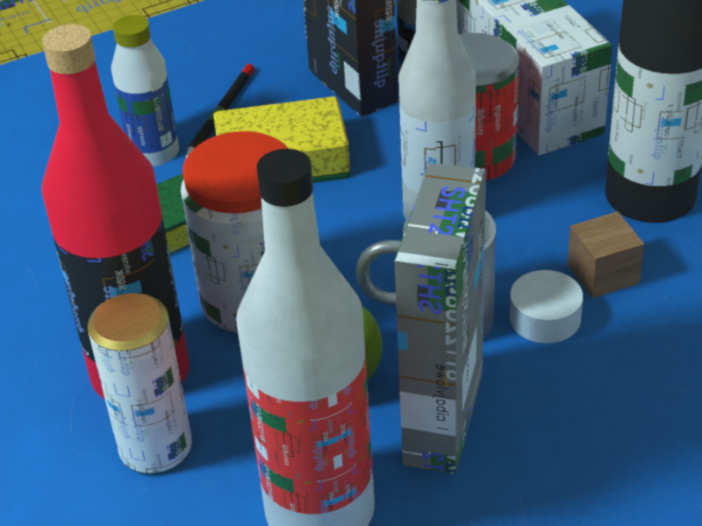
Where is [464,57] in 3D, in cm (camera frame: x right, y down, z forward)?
(8.7, -15.8, 109.0)

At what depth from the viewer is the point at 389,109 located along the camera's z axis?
131.2cm

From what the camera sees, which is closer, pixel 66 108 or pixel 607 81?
pixel 66 108

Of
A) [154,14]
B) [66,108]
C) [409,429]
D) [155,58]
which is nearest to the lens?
[66,108]

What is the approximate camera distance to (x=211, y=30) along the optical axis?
1.424m

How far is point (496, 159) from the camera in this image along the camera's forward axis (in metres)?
1.211

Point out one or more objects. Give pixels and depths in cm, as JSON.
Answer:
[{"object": "bottle", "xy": [143, 90], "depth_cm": 121.2}, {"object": "pen", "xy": [221, 106], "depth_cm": 131.3}]

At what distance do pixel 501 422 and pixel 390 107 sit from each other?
393 mm

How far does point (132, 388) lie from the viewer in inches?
37.18

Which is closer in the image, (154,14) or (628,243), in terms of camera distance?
(628,243)

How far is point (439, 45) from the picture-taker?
107.2 cm

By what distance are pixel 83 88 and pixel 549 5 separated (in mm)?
510

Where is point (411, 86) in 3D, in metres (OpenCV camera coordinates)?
(0.047, -0.136, 1.094)

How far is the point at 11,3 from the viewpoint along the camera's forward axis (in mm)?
3019

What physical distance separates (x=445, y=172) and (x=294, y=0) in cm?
58.0

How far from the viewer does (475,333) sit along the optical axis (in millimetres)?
991

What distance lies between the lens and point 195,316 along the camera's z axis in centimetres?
112.4

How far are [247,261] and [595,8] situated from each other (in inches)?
21.68
